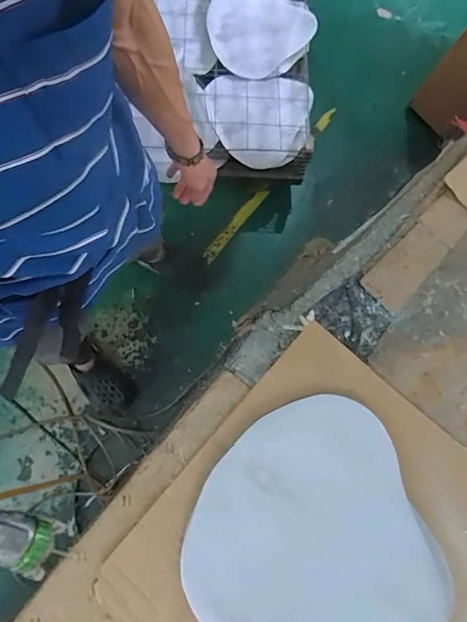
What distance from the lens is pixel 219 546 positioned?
23.39 inches

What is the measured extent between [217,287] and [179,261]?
6.09 inches

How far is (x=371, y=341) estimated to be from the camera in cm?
73.7

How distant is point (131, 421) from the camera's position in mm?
1382

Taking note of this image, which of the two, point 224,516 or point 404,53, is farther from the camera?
point 404,53

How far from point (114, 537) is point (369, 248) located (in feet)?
2.040

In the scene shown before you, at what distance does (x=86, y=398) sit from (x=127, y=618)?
0.849 m

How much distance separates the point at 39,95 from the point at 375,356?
0.614 m

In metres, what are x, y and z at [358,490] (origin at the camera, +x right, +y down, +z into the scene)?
(0.169, 0.243, 0.607)

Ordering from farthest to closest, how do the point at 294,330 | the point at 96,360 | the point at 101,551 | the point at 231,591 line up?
the point at 96,360
the point at 294,330
the point at 101,551
the point at 231,591

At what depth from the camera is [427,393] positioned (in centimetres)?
71.4

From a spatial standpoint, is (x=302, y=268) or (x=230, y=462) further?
(x=302, y=268)

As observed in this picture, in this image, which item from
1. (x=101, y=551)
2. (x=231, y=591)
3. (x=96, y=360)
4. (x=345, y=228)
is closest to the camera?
(x=231, y=591)

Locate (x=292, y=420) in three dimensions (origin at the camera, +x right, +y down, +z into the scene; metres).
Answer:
(0.087, 0.159, 0.654)

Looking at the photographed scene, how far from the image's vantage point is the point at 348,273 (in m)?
0.775

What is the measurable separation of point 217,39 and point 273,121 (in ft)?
1.128

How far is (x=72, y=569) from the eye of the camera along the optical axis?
63.4 cm

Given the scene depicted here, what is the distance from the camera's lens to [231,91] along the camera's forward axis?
1.381 metres

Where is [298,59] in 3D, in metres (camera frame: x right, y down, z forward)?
(0.219, -0.853, 1.468)

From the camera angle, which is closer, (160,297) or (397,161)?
(160,297)

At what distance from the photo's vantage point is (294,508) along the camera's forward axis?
0.607 m

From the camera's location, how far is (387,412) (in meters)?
0.703

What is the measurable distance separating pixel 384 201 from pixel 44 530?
1582mm
